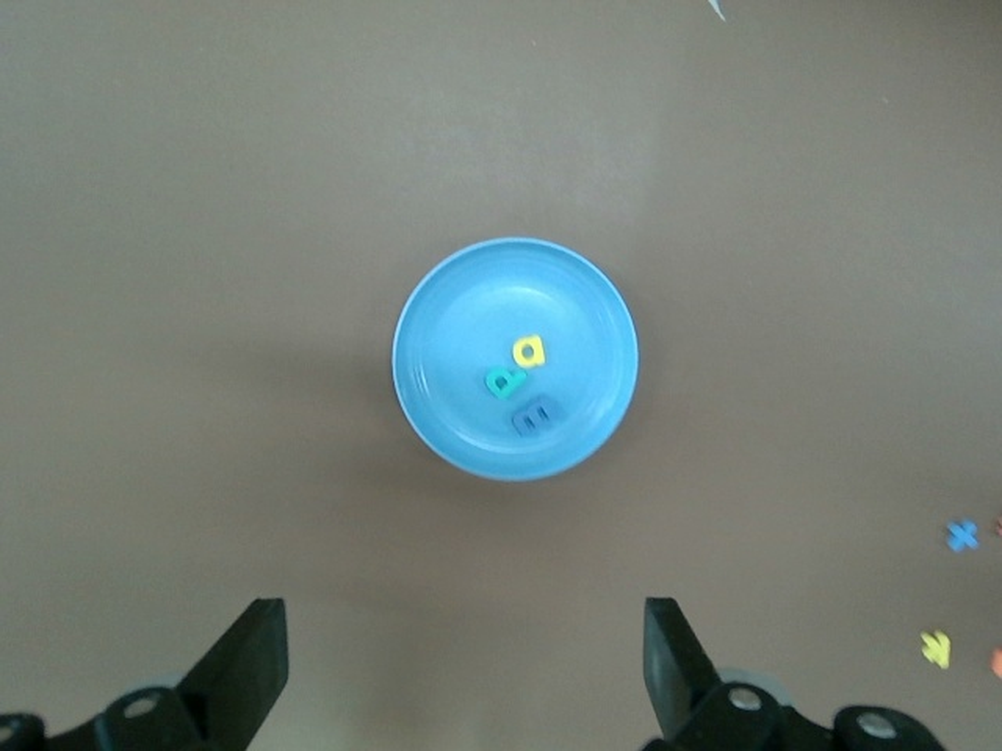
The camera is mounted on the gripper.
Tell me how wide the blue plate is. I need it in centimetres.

19.6 cm

